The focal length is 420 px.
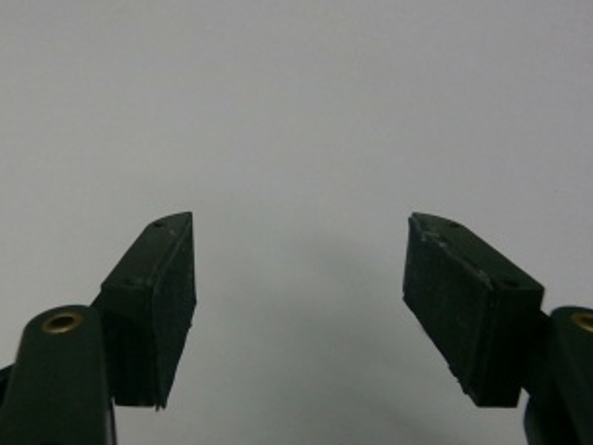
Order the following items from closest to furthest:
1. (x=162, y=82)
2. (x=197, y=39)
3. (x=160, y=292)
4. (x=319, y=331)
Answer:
(x=160, y=292)
(x=319, y=331)
(x=162, y=82)
(x=197, y=39)

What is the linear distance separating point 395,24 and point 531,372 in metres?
0.23

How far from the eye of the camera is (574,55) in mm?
236

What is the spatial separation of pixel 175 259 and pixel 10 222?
0.466 ft

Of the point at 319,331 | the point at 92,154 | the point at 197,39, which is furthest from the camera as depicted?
the point at 197,39

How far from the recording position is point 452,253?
8.4 centimetres

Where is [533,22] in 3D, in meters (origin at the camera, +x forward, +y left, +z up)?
(0.252, -0.136, 0.116)

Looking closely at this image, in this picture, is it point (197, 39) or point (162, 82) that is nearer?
point (162, 82)

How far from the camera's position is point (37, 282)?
0.16 m

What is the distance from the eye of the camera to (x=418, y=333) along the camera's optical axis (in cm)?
15.4

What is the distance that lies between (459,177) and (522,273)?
0.401 ft

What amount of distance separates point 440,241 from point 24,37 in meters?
0.29

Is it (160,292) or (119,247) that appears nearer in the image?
(160,292)

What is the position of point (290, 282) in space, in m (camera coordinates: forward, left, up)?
(0.164, 0.003, -0.023)

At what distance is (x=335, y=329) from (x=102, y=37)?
0.743ft

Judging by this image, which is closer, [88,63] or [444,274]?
[444,274]

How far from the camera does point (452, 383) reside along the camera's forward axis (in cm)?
14.4

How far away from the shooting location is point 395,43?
243mm

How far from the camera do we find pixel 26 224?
17.8cm

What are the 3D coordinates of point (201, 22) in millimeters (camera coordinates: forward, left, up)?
(258, 60, 125)

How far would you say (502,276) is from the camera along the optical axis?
0.07m

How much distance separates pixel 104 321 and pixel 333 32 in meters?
0.23

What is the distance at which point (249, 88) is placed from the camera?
224mm
